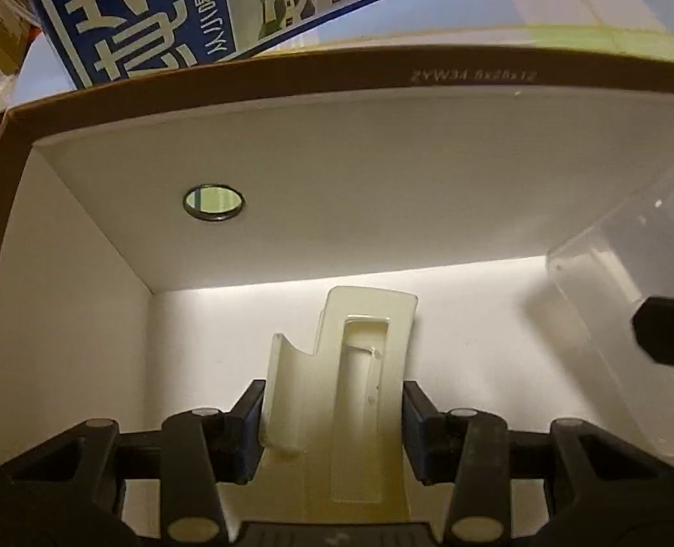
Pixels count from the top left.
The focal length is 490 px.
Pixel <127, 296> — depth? ~173 millimeters
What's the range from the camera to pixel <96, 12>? ~184 millimeters
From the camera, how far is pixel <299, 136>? ~127 millimeters
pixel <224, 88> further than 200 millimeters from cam No
